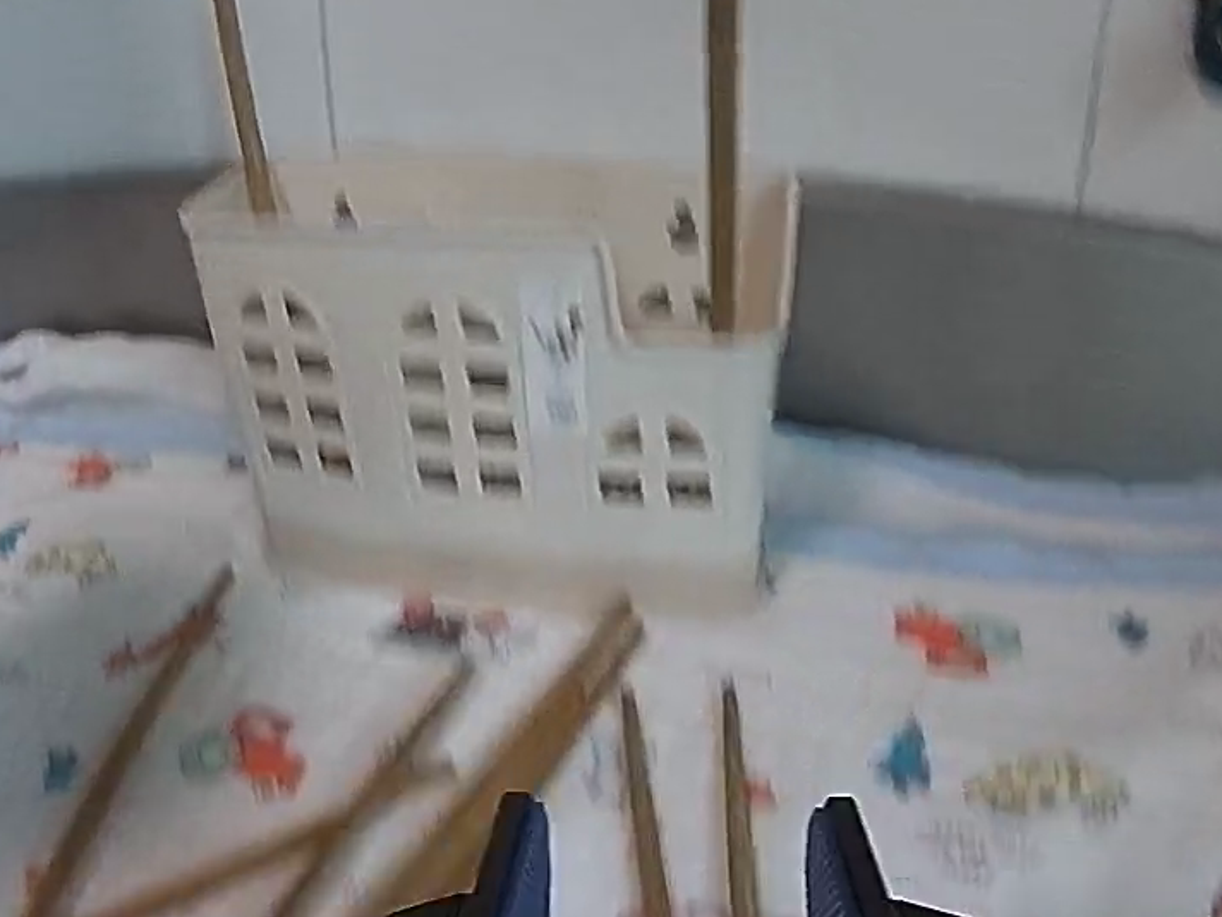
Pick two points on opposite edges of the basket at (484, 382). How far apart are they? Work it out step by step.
True span ≈ 14.9 cm
Edge pixels: (467, 587), (492, 159)
Apparent span = √((492 - 467)² + (587 - 159)²) = 429 px
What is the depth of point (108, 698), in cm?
32.9
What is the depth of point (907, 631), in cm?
36.5
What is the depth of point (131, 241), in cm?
46.2
